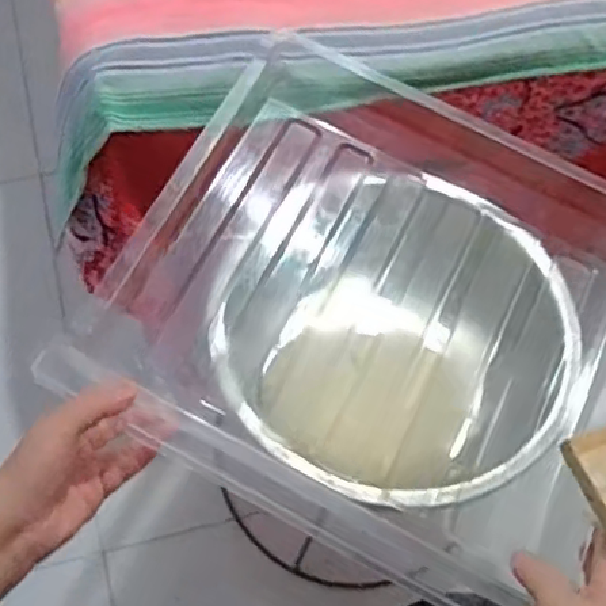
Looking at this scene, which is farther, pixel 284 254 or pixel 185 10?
pixel 185 10

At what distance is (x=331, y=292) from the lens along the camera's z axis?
61.1 cm

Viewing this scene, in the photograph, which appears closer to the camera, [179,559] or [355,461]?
[355,461]

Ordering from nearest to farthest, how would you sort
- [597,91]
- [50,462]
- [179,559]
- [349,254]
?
1. [50,462]
2. [349,254]
3. [597,91]
4. [179,559]

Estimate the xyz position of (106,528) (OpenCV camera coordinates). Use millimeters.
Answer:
(-243, 278, 918)

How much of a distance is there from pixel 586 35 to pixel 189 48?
0.36 metres

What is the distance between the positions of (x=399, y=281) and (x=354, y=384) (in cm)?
9.6

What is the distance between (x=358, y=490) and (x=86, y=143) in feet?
1.26

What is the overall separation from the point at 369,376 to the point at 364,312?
0.172 feet

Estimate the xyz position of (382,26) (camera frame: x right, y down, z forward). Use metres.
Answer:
(0.071, -0.248, 0.693)

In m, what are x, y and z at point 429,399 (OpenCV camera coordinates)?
(0.094, 0.073, 0.587)

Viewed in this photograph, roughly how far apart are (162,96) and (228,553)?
1.853ft

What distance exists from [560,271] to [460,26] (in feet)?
0.79

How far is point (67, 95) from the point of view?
0.68 meters

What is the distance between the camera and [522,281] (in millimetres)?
633

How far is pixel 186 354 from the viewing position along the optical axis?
572mm

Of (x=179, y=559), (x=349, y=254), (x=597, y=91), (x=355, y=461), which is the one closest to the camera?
(x=355, y=461)

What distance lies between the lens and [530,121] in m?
0.80

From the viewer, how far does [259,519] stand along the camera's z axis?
0.94 m

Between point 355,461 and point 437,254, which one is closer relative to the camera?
point 355,461

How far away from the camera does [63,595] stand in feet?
2.90

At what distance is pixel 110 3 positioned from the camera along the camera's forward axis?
68.2 cm

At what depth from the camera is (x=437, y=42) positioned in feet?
2.29
